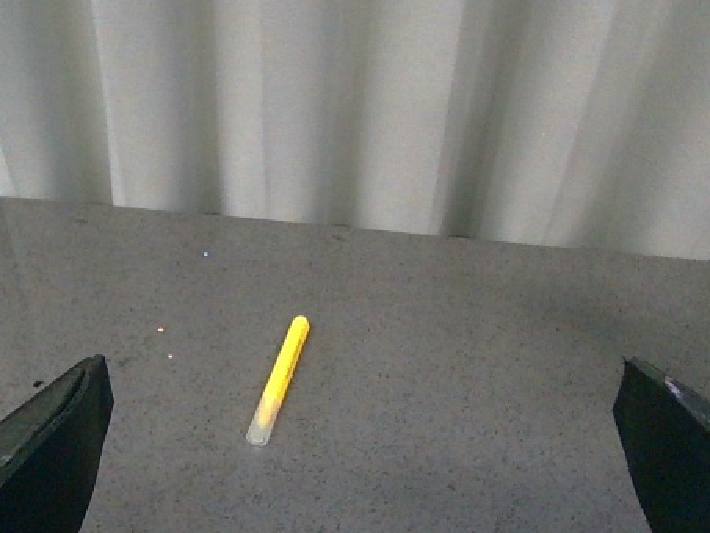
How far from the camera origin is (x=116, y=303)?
54.3 cm

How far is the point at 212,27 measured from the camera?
59.2 centimetres

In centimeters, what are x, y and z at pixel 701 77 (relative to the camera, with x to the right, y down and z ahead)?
(32.4, -17.7, 60.8)

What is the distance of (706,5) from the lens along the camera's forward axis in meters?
0.58

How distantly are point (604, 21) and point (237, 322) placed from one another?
1.368ft

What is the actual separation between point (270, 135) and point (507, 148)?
24.5 centimetres

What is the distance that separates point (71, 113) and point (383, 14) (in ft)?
1.16

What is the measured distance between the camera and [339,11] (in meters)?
0.58

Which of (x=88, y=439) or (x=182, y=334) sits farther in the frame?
(x=182, y=334)

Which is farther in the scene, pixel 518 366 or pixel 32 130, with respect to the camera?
pixel 32 130

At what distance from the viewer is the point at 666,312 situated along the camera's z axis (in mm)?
612

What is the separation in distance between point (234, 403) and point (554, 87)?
0.41 m

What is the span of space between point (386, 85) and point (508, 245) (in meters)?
0.22

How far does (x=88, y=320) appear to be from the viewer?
52.1 cm

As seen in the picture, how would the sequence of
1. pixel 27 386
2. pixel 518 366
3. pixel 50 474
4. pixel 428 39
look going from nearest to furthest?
pixel 50 474, pixel 27 386, pixel 518 366, pixel 428 39

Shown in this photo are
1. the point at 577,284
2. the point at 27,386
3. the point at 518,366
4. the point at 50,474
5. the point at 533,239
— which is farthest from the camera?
the point at 533,239

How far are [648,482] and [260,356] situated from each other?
42.6cm

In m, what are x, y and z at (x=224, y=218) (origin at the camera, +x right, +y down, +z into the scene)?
(-0.146, -0.054, 0.691)

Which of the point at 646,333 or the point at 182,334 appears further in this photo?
the point at 646,333

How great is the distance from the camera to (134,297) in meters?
0.56

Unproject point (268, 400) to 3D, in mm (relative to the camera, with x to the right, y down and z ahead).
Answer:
(-63, 98, 456)

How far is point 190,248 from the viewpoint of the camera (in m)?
0.63

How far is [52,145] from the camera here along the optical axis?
668mm
